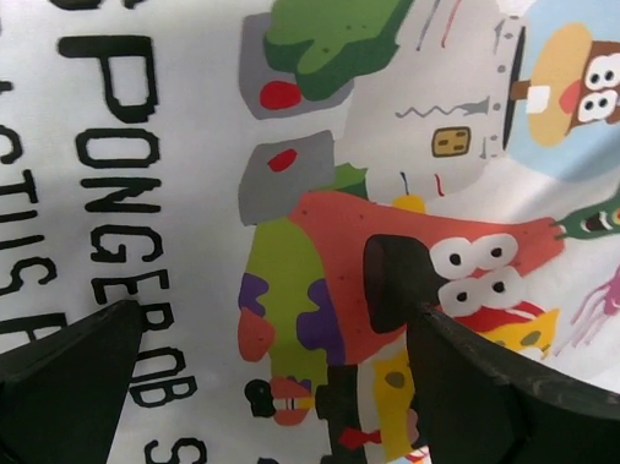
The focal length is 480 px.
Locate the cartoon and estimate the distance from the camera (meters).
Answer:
(370, 203), 0.130 meters

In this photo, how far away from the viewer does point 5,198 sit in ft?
0.373

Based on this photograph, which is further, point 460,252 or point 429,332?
point 460,252

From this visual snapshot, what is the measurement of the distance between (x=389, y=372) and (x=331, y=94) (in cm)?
9.1

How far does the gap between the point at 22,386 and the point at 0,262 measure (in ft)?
0.167

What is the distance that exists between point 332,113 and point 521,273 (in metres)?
0.084

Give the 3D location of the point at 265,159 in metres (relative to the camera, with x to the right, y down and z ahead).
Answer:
(-0.011, -0.017, 0.118)

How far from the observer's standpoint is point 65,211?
0.385 ft

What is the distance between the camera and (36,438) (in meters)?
0.087

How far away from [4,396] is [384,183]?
0.318 ft

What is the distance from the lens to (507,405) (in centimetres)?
8.0

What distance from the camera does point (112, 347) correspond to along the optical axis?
4.83 inches

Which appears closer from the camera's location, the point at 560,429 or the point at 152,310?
the point at 560,429

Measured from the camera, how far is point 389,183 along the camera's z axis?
12.9 cm

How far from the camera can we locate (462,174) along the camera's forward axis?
0.441ft

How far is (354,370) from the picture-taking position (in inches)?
6.12

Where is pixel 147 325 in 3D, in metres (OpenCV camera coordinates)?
(-0.047, 0.027, 0.135)

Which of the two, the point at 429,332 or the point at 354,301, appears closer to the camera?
the point at 429,332
